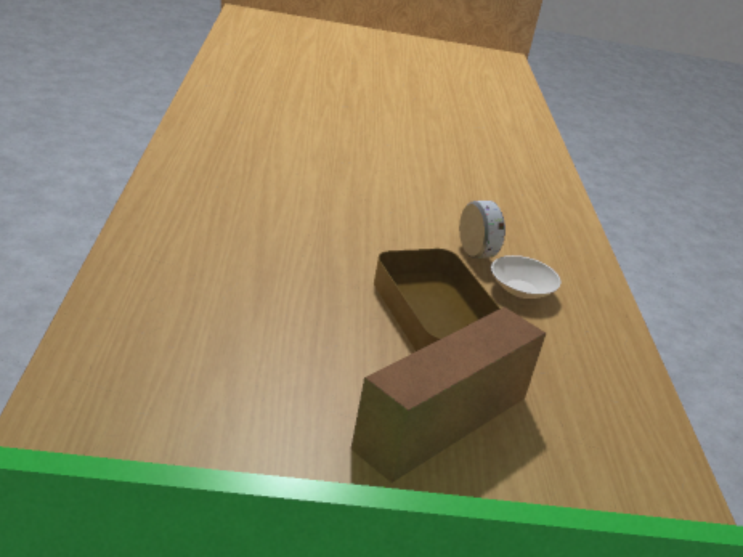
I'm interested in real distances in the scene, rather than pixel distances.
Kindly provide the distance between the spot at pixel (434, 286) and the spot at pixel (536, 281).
Approx. 15.9 centimeters
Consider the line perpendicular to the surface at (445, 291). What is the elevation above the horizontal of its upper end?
Approx. 90°
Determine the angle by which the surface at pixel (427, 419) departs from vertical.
Approx. 0°
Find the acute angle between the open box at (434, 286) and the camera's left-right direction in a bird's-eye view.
Approx. 70°
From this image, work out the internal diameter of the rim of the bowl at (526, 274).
Approx. 9.6 centimeters
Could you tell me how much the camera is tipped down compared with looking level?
Approx. 31°
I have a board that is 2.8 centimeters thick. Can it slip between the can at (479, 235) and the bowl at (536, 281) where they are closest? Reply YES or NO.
NO
